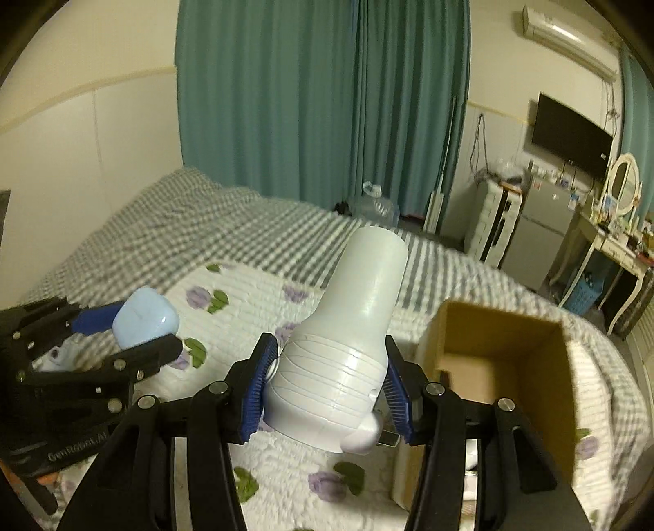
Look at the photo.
Operator: Work out how far pixel (310, 335) is from the camera's viewpoint.
Robot: Around 3.3 inches.
Operator: How far off is pixel (174, 216) from whoever took this picture?
Robot: Around 20.2 inches.
Operator: Going by depth from the camera, is pixel (402, 173) the nearer one relative to pixel (141, 306)? Write 1 for yes and 0 for no.
Robot: 0
Operator: which is deeper pixel (267, 88) or pixel (290, 450)
Robot: Pixel (267, 88).
